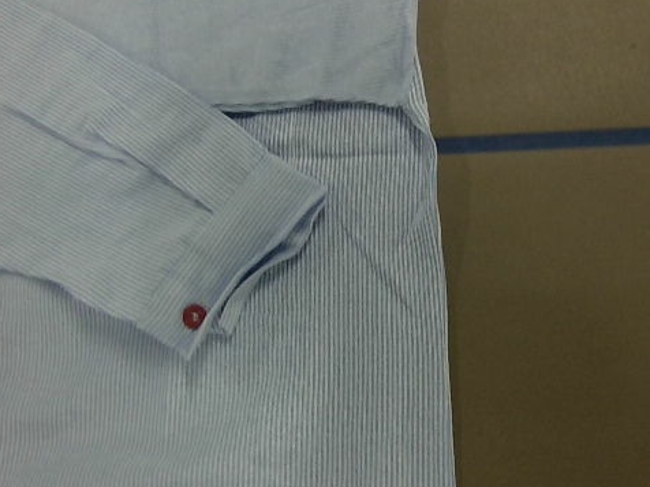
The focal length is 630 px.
How far does the camera sit from pixel <18, 224>, in centimeters?
Answer: I'd estimate 37.2 centimeters.
How far does the camera sit from pixel <363, 193>, in centimeters?
Answer: I'd estimate 33.9 centimeters.
How far does the camera sit from pixel <85, 178>, in centimeters?
Answer: I'd estimate 37.0 centimeters.
How far does the camera sit from pixel <164, 469>, in centimeters?
Answer: I'd estimate 32.8 centimeters.
How far does the camera sit from pixel <433, 153>, in centimeters?
Answer: I'd estimate 33.1 centimeters.
